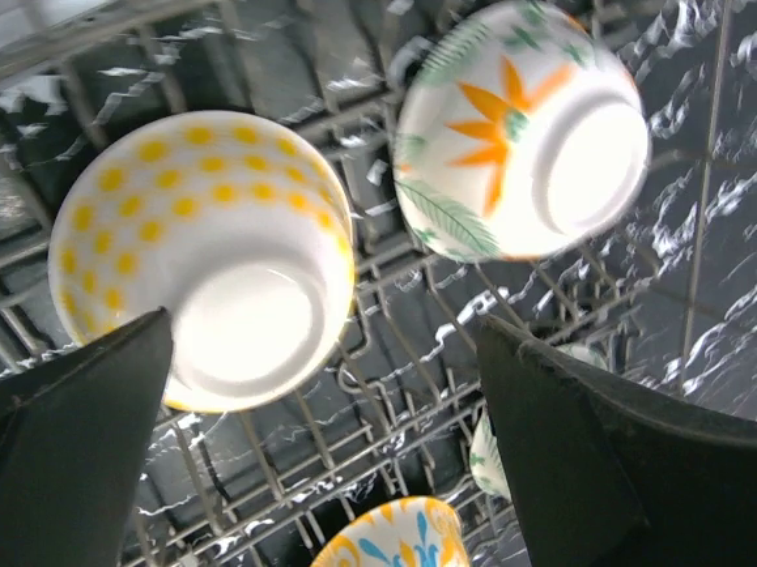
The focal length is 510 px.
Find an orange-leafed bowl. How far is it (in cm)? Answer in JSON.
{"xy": [522, 136], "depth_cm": 19.1}
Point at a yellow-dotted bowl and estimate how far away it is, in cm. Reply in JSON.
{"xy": [201, 260], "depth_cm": 15.4}
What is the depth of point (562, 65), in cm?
19.3
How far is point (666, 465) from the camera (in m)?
0.064
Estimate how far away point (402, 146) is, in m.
0.221
